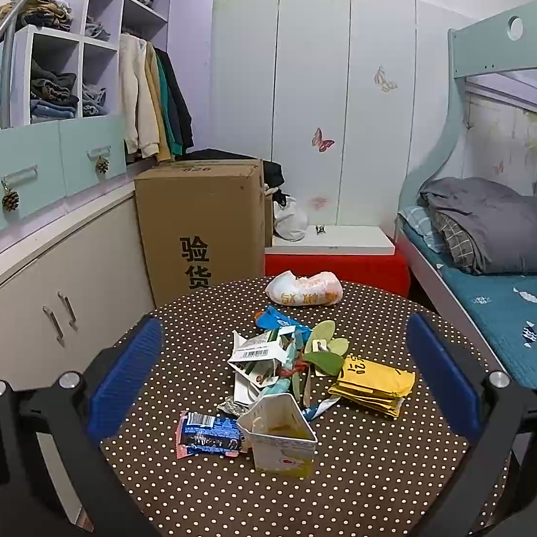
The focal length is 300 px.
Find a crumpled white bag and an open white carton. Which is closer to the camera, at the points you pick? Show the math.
Crumpled white bag: at (305, 289), depth ≈ 48.6 cm
Open white carton: at (278, 439), depth ≈ 18.7 cm
Comparison: 18.7 < 48.6
Closer: open white carton
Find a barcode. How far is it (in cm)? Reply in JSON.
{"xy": [256, 352], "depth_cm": 31.5}
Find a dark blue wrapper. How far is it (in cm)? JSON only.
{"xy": [208, 434], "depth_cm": 24.6}
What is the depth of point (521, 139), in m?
1.459
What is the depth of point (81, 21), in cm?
62.1
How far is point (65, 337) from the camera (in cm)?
60.1
